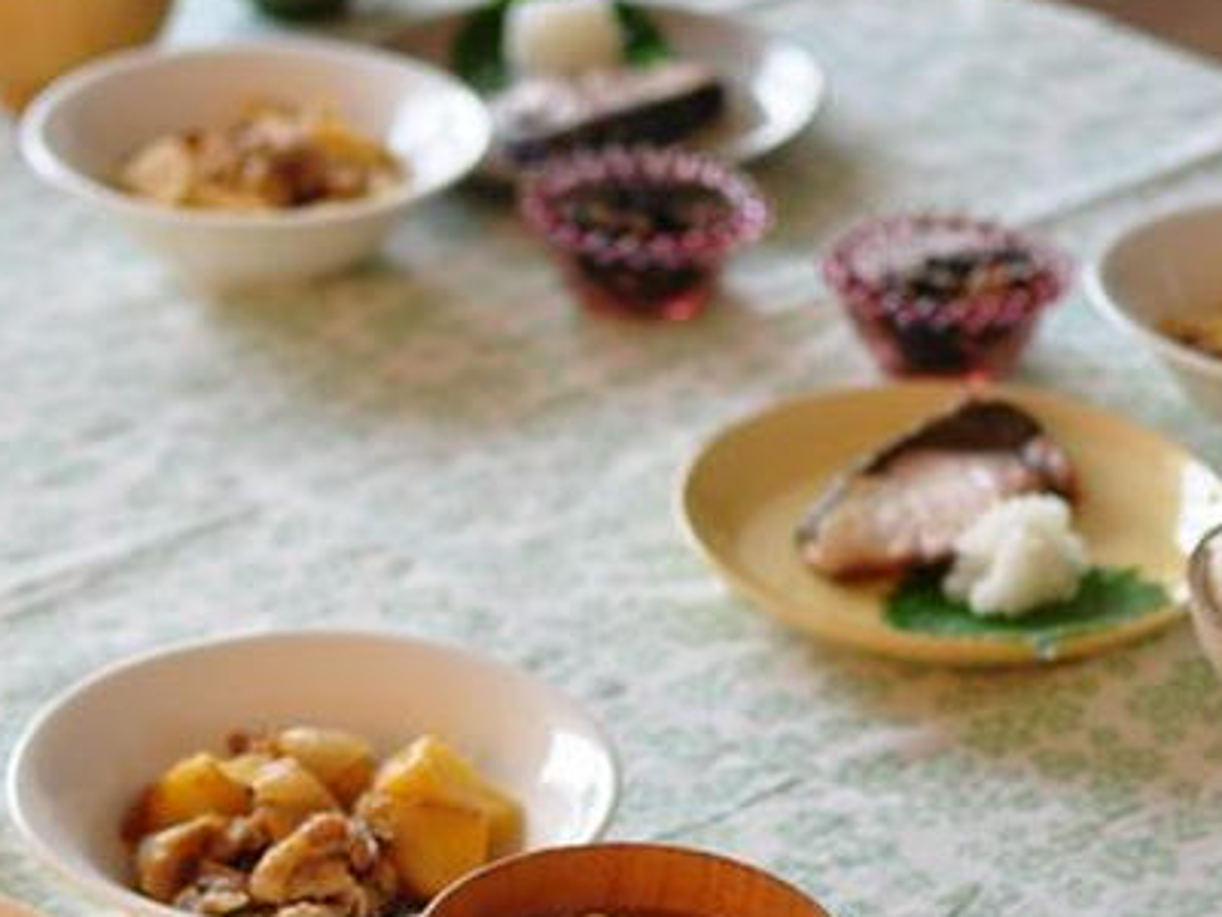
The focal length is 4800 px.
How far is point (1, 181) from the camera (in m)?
1.768
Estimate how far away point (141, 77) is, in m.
1.756
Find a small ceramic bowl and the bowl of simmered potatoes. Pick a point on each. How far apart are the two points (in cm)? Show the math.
Small ceramic bowl: pixel (275, 693), depth: about 136.4 cm
Bowl of simmered potatoes: pixel (300, 790), depth: about 129.1 cm
Difference across the image: about 2.9 cm
Depth difference = 136.4 - 129.1 = 7.3 cm
Total distance = sqrt(difference across the image^2 + depth difference^2) = sqrt(2.9^2 + 7.3^2) = 7.9 cm
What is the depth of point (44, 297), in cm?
167.6
